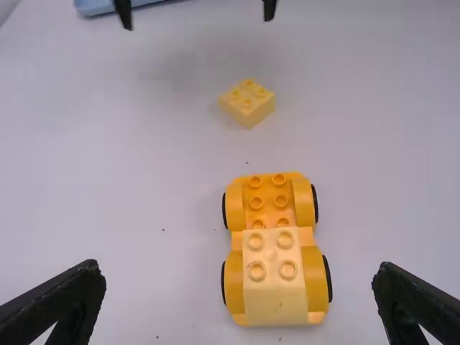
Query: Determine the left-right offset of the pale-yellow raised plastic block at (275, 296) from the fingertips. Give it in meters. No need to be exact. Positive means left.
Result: -0.02
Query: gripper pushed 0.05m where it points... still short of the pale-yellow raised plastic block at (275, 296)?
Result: no
